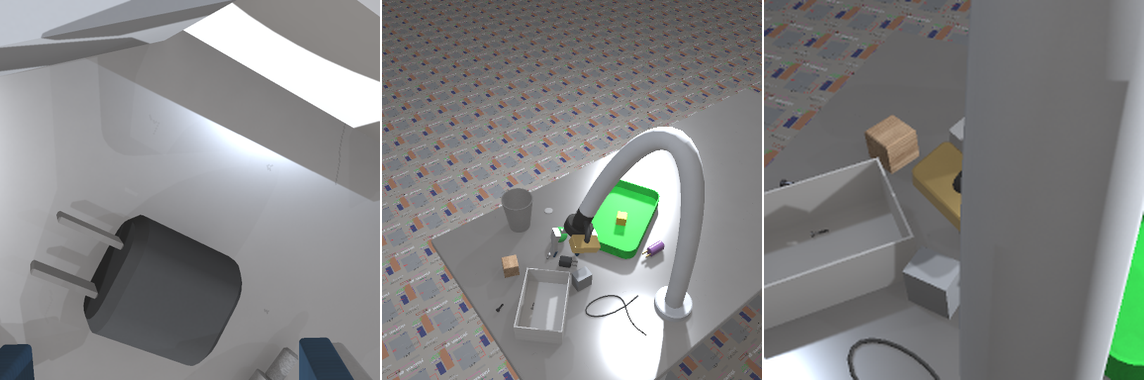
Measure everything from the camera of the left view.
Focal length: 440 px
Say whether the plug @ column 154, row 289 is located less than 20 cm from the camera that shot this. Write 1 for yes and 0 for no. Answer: 1
